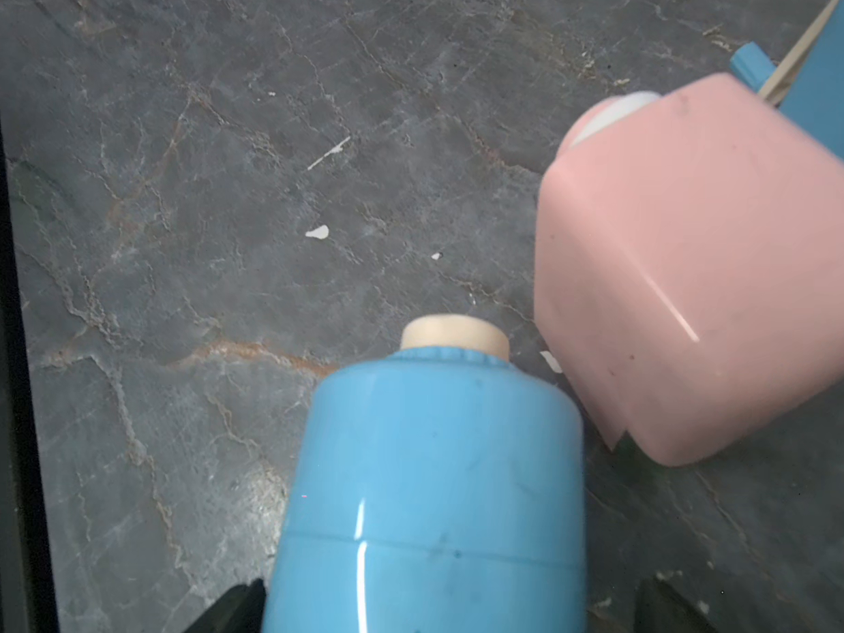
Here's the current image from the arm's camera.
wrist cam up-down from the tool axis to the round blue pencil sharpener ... Up: 38 mm.
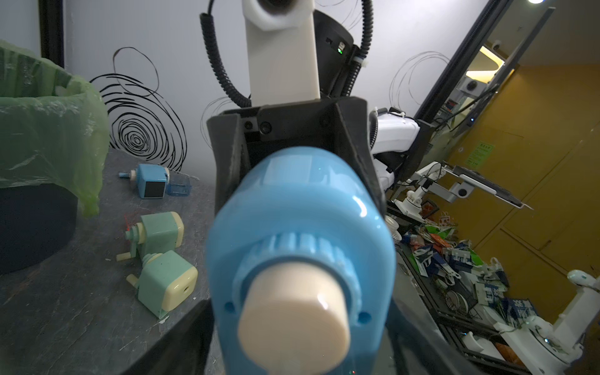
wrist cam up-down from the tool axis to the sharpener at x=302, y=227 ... Up: 51 mm.
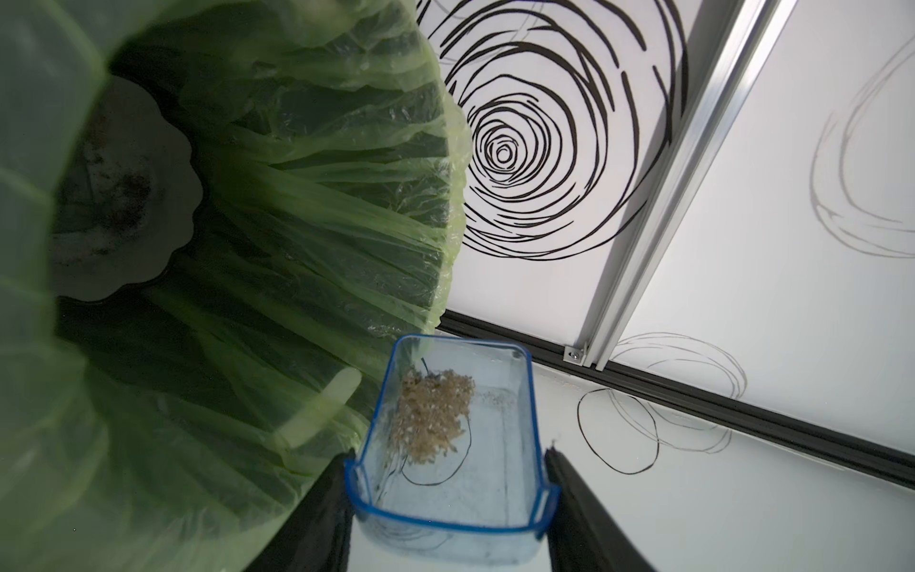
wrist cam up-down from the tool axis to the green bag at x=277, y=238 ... Up: 10 mm.
